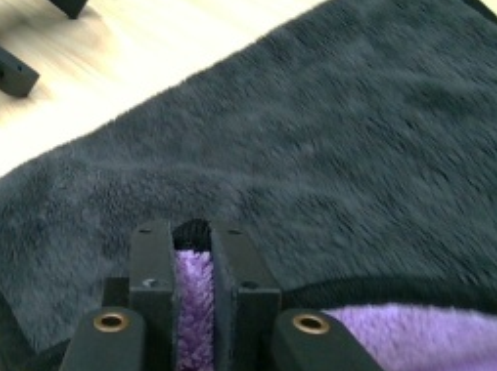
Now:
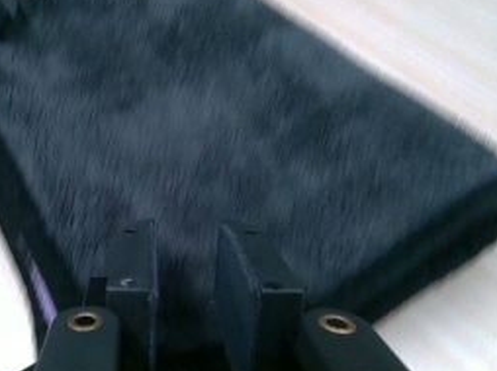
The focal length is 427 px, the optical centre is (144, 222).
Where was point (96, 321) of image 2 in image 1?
on the gripper
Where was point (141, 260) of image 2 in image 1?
on the gripper
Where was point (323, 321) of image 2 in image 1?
on the gripper
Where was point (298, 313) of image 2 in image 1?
on the gripper
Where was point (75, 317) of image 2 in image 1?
on the gripper
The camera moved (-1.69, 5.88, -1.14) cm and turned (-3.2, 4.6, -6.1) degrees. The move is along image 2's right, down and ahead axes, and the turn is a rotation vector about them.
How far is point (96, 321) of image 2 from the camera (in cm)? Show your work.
Match in image 1: it moves with the camera, so can't triangulate
Depth by eye ≈ 6.8 cm
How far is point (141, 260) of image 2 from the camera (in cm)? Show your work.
Match in image 1: it moves with the camera, so can't triangulate
Depth by eye ≈ 8.2 cm
